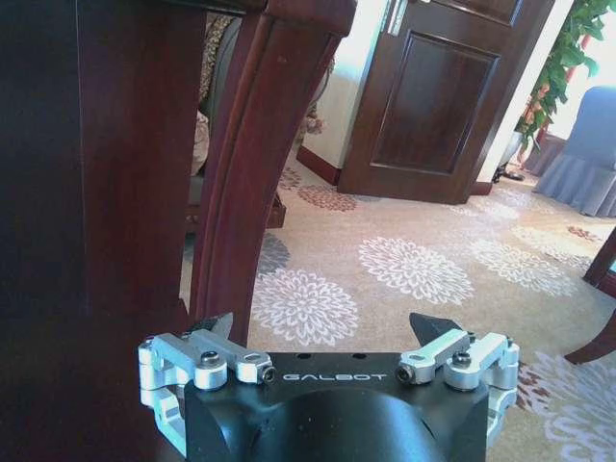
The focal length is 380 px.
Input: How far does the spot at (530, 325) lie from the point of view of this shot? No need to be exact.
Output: 1.2 m
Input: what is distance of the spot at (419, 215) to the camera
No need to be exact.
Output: 1.9 m
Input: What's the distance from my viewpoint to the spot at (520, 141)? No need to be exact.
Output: 2.8 m
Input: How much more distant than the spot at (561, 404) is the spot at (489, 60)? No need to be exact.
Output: 0.9 m
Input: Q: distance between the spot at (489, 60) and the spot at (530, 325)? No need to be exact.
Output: 1.3 m
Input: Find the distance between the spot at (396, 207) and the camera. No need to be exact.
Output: 1.9 m
